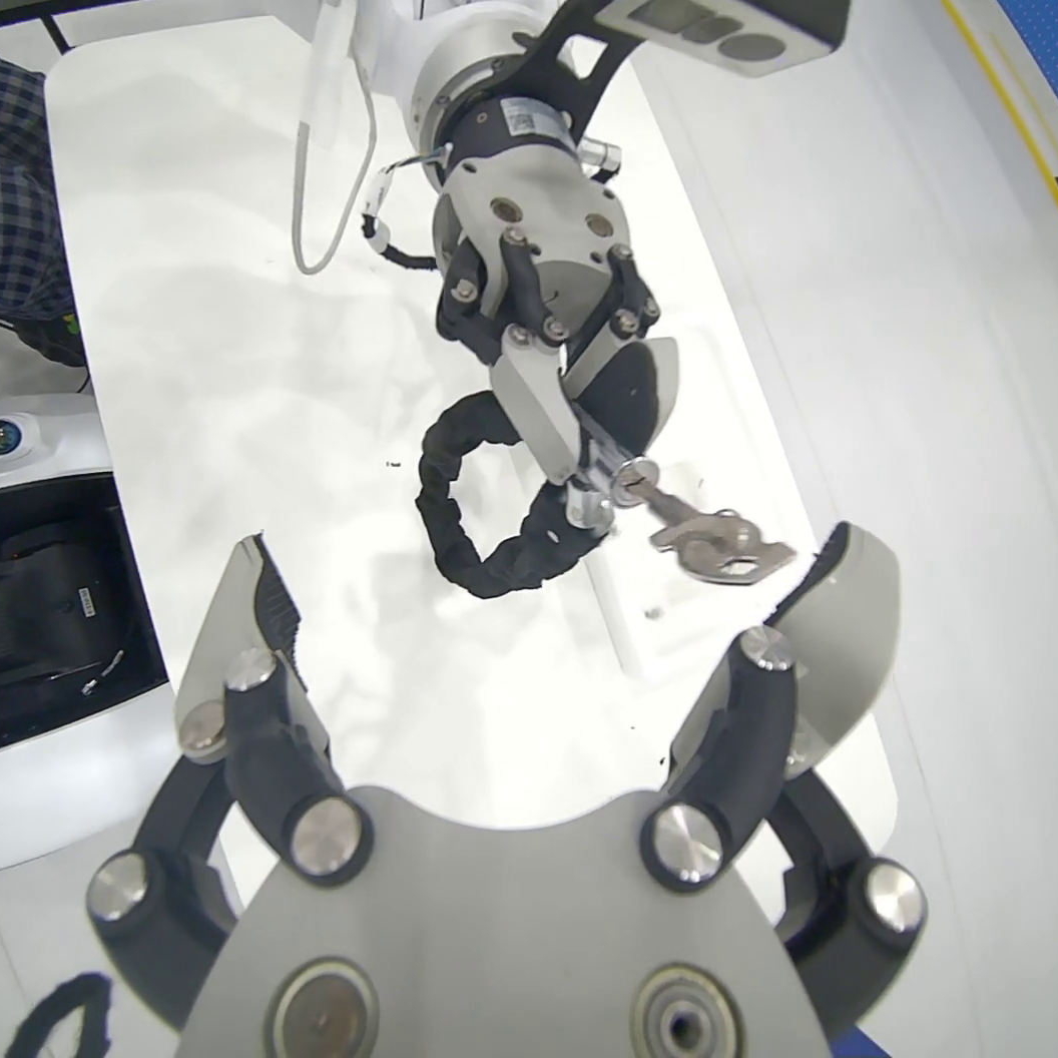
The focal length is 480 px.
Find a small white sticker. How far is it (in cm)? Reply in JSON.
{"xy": [524, 115], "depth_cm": 18.3}
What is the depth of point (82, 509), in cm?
62.8
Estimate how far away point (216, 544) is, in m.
0.37
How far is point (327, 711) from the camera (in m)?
0.38
